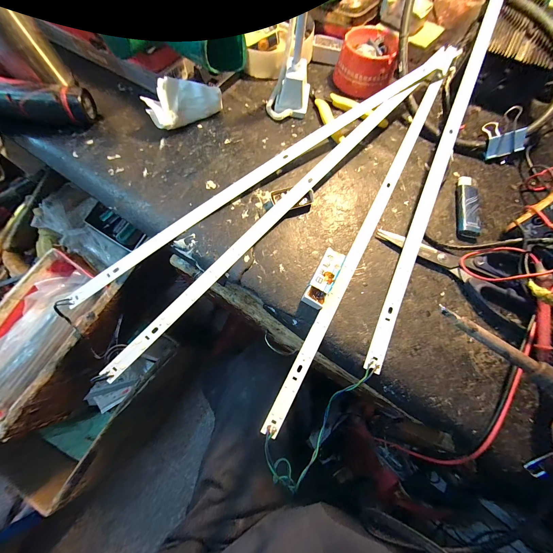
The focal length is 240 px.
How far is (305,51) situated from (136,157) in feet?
0.991

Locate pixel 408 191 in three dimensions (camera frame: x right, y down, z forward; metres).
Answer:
(0.166, -0.107, 0.302)

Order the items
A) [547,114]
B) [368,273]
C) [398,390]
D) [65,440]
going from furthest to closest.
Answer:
[65,440]
[547,114]
[368,273]
[398,390]

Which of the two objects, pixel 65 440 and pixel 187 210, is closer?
pixel 187 210

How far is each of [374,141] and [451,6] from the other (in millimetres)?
254

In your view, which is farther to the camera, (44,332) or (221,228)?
(44,332)

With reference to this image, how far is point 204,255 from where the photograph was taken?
0.869ft

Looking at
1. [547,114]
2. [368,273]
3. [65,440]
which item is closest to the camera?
[368,273]

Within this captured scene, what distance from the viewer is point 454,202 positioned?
29.5 cm

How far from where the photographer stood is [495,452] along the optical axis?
0.212 meters

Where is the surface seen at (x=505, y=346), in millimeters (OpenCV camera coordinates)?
(141, 43, 147)

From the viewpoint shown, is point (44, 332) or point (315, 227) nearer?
point (315, 227)

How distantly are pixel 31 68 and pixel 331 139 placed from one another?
397 millimetres

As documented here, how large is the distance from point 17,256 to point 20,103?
0.263m

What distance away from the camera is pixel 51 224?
388mm

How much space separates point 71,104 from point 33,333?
30.7 centimetres

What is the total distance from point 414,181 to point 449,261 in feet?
0.384

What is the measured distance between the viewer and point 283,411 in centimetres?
21.9

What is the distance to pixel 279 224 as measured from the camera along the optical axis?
0.899ft

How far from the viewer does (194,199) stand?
0.938ft

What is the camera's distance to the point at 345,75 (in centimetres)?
35.1

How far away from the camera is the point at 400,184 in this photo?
30.6 centimetres

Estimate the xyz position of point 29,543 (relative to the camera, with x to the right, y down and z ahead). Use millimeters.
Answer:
(-847, 916, 819)
